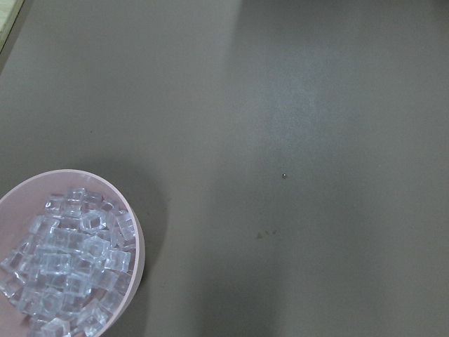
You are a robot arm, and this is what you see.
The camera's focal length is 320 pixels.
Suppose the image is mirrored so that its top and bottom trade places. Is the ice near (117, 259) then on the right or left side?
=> left
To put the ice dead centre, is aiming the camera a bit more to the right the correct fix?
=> no
